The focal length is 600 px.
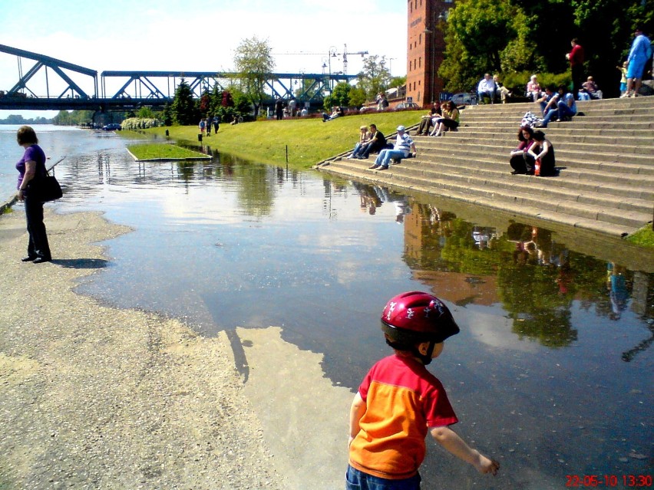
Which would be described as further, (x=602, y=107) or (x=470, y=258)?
(x=602, y=107)

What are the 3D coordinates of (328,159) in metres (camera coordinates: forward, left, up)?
(25.44, -0.08, 3.65)

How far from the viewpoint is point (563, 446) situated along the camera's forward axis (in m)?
3.49

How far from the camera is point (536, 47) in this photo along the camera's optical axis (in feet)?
115

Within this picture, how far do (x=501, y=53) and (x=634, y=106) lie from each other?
129 ft

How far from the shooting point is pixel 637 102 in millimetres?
15531

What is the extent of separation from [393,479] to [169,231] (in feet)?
28.6

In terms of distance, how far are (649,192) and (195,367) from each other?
907cm

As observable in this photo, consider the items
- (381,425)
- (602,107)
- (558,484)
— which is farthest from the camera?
(602,107)

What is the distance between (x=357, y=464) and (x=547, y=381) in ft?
8.22

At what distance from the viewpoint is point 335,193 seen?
15.8 m

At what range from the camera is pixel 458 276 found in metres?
7.31

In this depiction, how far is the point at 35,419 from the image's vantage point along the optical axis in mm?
3822

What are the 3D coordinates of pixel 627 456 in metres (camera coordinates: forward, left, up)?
(3.38, -1.70, -1.20)

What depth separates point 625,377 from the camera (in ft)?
14.5

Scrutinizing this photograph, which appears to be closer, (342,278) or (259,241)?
(342,278)

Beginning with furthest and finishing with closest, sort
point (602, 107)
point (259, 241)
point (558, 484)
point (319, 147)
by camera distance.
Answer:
1. point (319, 147)
2. point (602, 107)
3. point (259, 241)
4. point (558, 484)

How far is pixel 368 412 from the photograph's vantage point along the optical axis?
7.73ft

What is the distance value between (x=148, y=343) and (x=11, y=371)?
1.05 metres

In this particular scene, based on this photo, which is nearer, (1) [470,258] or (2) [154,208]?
(1) [470,258]

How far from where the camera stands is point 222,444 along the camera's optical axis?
3.54m

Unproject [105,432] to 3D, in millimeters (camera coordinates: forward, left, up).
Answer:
(3660, 1355, -1150)

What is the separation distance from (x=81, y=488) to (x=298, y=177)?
1781 centimetres
